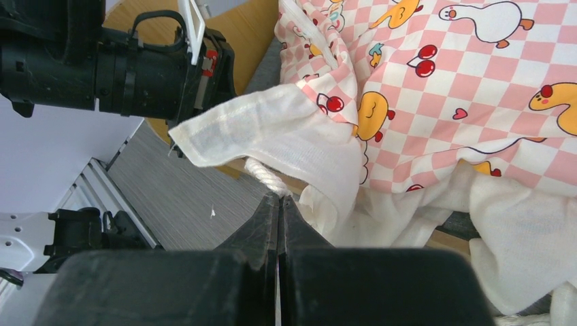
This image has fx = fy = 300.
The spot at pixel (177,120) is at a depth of 9.2 inches.
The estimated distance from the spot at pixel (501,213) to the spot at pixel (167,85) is 9.7 inches.
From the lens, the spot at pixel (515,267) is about 6.9 inches away.
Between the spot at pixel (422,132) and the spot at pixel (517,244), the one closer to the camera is the spot at pixel (517,244).
